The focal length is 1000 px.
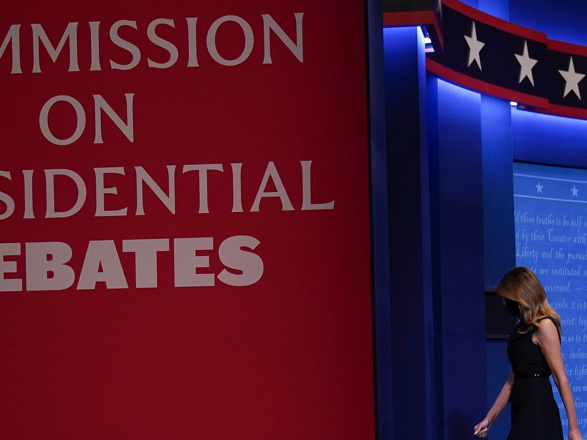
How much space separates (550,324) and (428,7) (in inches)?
67.2

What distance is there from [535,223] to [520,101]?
3.02ft

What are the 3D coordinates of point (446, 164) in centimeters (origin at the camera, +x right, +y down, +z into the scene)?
(94, -34, 614)

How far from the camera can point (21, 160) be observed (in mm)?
1412

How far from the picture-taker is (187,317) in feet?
4.48

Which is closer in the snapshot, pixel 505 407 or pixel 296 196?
pixel 296 196

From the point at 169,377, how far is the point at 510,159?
5.70m

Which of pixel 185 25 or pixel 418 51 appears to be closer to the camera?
pixel 185 25

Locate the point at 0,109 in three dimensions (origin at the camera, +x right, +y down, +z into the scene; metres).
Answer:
(-0.41, -0.15, 1.42)

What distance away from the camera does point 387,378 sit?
1.33 m

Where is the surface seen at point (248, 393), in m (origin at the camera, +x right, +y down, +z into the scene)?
(-0.06, 0.23, 1.34)

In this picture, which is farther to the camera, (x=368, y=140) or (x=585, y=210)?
(x=585, y=210)

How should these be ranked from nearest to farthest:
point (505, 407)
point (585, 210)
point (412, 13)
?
1. point (412, 13)
2. point (505, 407)
3. point (585, 210)

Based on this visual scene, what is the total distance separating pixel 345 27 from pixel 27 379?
0.65m

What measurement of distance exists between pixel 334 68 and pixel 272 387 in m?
0.44

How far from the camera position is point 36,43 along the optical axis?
1429 millimetres

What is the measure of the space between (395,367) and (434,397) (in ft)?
2.77

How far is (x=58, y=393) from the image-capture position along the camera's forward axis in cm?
138

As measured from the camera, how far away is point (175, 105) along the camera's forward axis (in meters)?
1.40

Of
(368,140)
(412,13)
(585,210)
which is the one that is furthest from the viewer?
(585,210)

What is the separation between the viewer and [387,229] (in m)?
1.27

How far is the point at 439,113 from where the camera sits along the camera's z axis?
6.10 m

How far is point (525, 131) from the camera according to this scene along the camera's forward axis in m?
7.12
